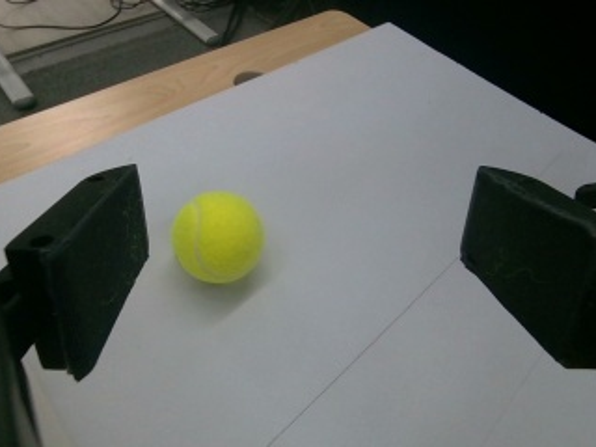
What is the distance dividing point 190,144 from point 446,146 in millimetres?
276

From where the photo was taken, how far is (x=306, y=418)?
260mm

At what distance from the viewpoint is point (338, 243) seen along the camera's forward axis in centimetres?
35.0

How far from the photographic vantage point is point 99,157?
0.367m

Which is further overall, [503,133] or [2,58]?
[2,58]

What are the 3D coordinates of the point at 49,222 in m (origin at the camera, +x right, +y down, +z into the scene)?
(-0.045, 0.000, 0.071)

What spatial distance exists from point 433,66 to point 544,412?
438mm

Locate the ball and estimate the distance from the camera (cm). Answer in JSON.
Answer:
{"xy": [216, 235], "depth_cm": 26.4}

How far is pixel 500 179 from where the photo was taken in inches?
3.63

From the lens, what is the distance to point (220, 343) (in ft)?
0.916

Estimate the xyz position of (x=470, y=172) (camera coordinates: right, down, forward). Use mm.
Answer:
(182, -54, 436)

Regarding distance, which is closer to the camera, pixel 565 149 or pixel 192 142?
pixel 192 142

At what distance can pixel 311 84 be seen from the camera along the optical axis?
0.487m

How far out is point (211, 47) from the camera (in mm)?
1705

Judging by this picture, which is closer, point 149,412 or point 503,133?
point 149,412

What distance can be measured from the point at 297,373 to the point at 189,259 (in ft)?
0.350

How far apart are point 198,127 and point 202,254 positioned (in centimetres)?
19.1

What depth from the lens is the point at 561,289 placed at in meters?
0.077
